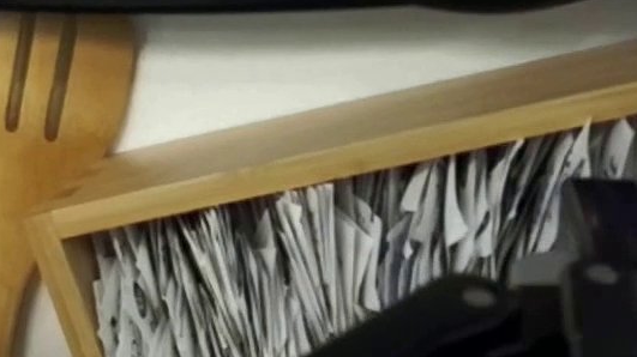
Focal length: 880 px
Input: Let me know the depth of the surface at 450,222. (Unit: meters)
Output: 0.223 meters
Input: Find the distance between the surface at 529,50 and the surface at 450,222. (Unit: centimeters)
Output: 7.5 centimeters
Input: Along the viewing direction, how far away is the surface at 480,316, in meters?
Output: 0.113 meters
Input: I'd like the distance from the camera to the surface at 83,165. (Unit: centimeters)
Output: 28.9 centimeters
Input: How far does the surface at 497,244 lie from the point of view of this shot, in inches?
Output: 8.7 inches
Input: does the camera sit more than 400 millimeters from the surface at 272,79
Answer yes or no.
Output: No
